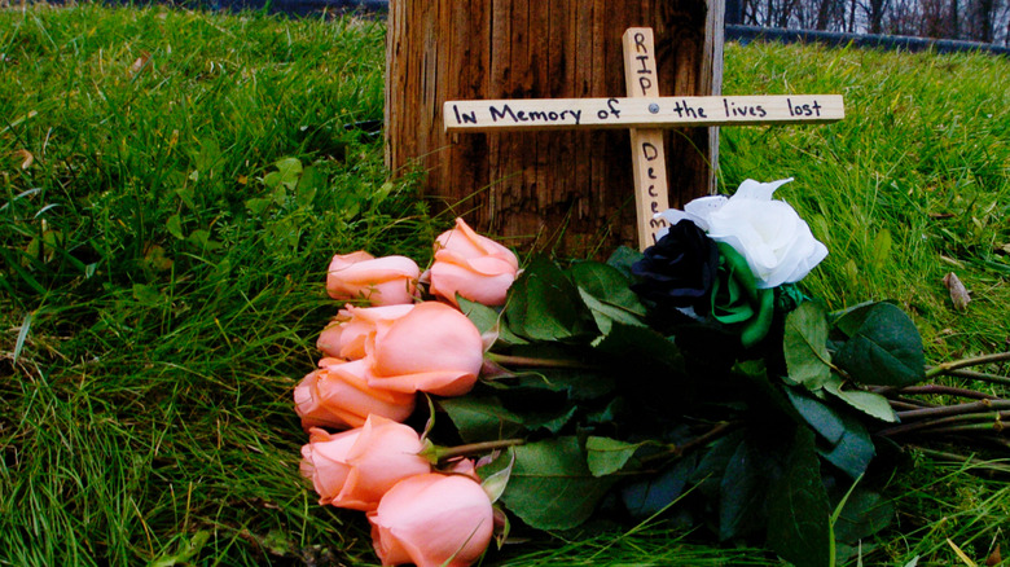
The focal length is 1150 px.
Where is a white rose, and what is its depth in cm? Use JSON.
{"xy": [758, 231], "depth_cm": 59.7}
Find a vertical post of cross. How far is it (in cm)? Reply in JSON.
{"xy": [646, 136], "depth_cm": 77.7}
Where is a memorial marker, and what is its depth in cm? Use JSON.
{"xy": [641, 121], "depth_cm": 76.2}
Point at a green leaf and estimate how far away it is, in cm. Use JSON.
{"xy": [553, 484], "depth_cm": 57.2}
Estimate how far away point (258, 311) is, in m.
0.691
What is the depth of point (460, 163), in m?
0.808
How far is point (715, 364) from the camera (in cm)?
61.2
